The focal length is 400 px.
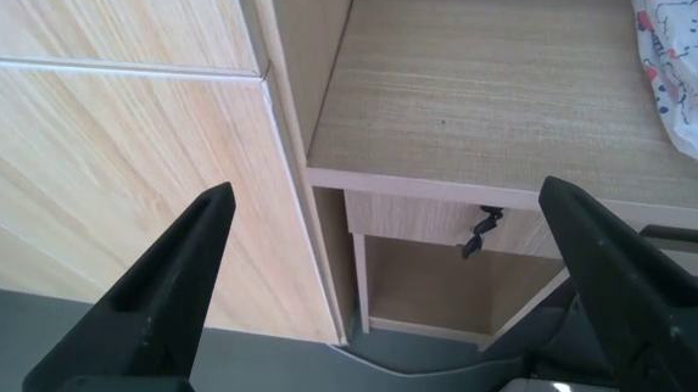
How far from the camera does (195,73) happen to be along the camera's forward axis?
261 millimetres

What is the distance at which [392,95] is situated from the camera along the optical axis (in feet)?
1.296

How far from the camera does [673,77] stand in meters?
0.356

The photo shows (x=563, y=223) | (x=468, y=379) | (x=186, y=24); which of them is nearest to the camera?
(x=563, y=223)

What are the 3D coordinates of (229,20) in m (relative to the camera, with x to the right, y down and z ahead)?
(-0.066, -0.097, 0.224)

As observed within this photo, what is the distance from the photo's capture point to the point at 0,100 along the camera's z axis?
0.308 metres

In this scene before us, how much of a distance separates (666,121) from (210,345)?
955 millimetres

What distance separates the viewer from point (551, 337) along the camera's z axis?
924mm

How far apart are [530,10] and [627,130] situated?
0.185 m

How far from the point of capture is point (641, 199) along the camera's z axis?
32.6 centimetres

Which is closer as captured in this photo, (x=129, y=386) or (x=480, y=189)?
(x=129, y=386)

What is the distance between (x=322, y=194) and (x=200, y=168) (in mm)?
124

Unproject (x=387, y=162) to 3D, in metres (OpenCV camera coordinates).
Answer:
(0.034, -0.029, 0.351)

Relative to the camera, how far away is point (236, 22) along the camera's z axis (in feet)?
0.739

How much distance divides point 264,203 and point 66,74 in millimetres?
184

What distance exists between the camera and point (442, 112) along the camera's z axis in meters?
0.381

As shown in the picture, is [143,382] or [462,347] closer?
[143,382]

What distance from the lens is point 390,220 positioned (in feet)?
1.429

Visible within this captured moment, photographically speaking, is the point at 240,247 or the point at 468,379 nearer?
the point at 240,247

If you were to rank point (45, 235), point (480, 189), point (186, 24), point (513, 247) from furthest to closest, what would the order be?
point (45, 235) > point (513, 247) > point (480, 189) > point (186, 24)

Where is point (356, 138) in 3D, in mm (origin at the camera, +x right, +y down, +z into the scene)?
(7, -52, 367)

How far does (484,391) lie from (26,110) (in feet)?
3.060

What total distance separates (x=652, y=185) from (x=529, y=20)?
226 millimetres
